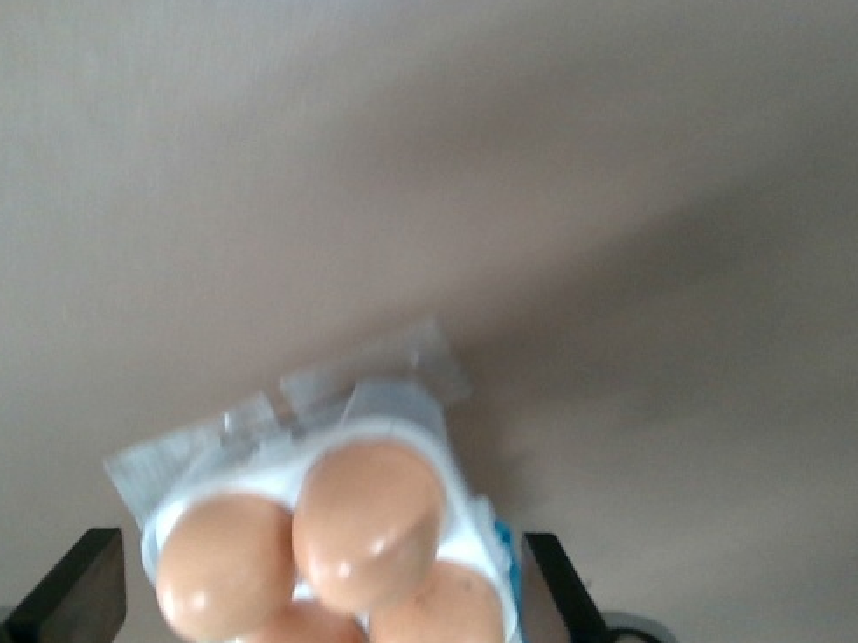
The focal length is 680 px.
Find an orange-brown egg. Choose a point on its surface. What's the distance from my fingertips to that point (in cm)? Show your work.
Where the fingertips would meet: at (328, 547), depth ≈ 16.4 cm
Orange-brown egg: at (226, 561), depth ≈ 18.3 cm
Ahead = object depth - fingertip depth = 18.3 - 16.4 = 1.9 cm
Right of the fingertips ≈ -2.9 cm
Down from the fingertips ≈ 1.1 cm
Straight-line distance = √(ahead² + right² + down²) = √(1.9² + (-2.9)² + 1.1²) = 3.6 cm
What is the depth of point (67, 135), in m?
0.203
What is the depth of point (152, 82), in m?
0.197
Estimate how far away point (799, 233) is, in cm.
19.9
